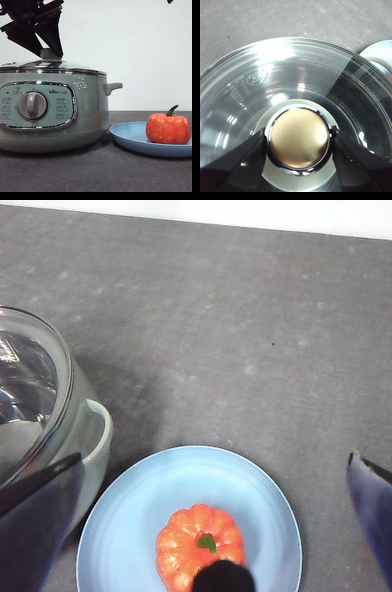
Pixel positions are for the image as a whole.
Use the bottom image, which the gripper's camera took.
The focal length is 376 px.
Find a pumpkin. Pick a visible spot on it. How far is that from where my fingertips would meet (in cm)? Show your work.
Where the fingertips would meet: pixel (217, 463), depth ≈ 13.4 cm
Pumpkin: pixel (199, 554), depth ≈ 29.9 cm
Ahead = object depth - fingertip depth = 29.9 - 13.4 = 16.5 cm
Right of the fingertips ≈ -1.4 cm
Down from the fingertips ≈ 10.4 cm
Distance = √(ahead² + right² + down²) = √(16.5² + (-1.4)² + 10.4²) = 19.6 cm
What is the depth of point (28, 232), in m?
0.700
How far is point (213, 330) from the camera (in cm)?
53.2
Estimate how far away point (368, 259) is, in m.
0.614
